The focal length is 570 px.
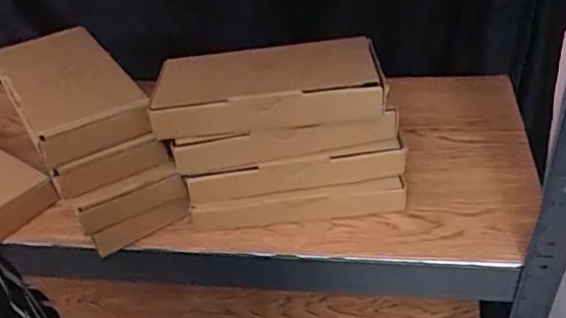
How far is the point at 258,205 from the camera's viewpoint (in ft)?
1.813

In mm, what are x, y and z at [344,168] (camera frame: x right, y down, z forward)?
(58, 9, 535)

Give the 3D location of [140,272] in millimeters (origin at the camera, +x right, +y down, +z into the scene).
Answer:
(-144, 115, 579)

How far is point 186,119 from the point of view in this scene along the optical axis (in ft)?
1.656

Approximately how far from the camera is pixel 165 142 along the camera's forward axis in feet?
1.706

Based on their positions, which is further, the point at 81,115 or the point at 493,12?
the point at 493,12

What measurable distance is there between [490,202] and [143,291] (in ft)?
2.056

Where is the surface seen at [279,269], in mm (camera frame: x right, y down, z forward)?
(-3, 106, 549)

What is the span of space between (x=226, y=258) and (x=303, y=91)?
0.181 m

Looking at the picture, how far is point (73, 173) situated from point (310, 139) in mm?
212

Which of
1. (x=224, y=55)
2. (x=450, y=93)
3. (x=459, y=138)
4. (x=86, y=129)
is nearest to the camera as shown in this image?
(x=86, y=129)

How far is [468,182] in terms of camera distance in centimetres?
58.1

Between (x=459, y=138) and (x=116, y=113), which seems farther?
(x=459, y=138)

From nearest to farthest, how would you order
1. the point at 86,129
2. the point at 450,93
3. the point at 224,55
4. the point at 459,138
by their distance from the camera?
the point at 86,129 < the point at 224,55 < the point at 459,138 < the point at 450,93

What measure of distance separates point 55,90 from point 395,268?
36.1cm

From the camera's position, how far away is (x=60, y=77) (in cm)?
56.5

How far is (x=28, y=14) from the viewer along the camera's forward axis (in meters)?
0.982

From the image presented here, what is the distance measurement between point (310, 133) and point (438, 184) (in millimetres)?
162

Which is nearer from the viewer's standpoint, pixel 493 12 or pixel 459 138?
pixel 459 138

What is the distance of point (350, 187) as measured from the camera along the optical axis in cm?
54.5

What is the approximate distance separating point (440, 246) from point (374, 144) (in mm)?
111

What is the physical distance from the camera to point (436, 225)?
54.5 centimetres

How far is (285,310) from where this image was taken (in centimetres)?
93.9
